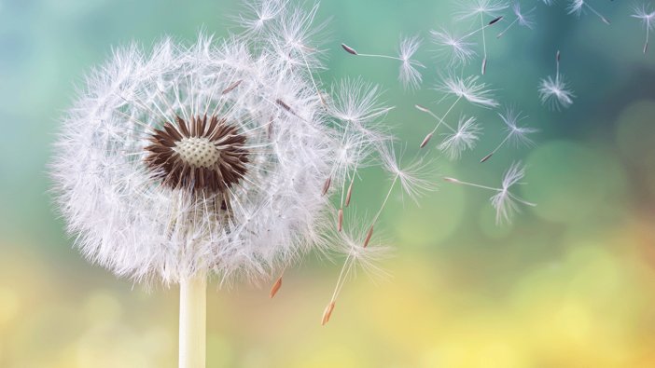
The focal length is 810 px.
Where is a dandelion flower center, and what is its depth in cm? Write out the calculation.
Pixel: (198, 155)
Opposite edges: (146, 150), (247, 156)
Span in the image = √((247 - 146)² + (156 - 150)²) = 101 px
Actual span ≈ 1.3 cm
Distance from the camera = focal length · actual span / span in the image = 810 · 1.3 / 101 = 10.4 cm
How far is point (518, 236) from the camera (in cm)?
11.8
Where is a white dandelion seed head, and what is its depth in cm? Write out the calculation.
Pixel: (200, 161)
Opposite edges: (54, 181), (368, 139)
Span in the image = √((368 - 54)² + (181 - 139)²) = 317 px
Actual span ≈ 4.3 cm
Distance from the camera = focal length · actual span / span in the image = 810 · 4.3 / 317 = 11.0 cm
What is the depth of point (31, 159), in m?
0.122
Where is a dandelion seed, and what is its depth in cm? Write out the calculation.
Pixel: (355, 263)
Opposite edges: (321, 323), (371, 226)
Span in the image = √((371 - 321)² + (323 - 226)²) = 109 px
Actual span ≈ 1.6 cm
Distance from the camera = focal length · actual span / span in the image = 810 · 1.6 / 109 = 11.9 cm
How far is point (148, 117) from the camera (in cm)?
11.1
